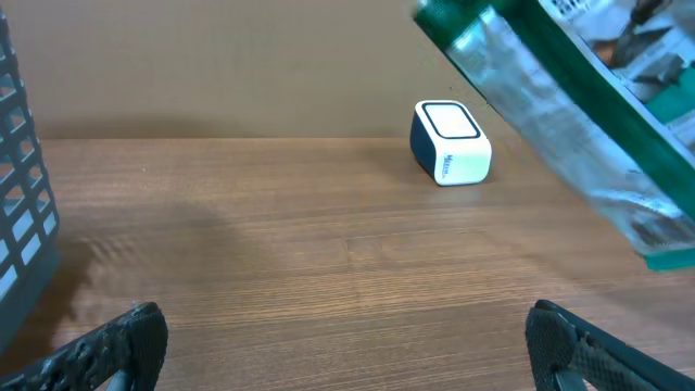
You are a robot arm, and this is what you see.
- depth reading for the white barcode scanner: 47.9 cm
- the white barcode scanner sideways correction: right 13.6 cm
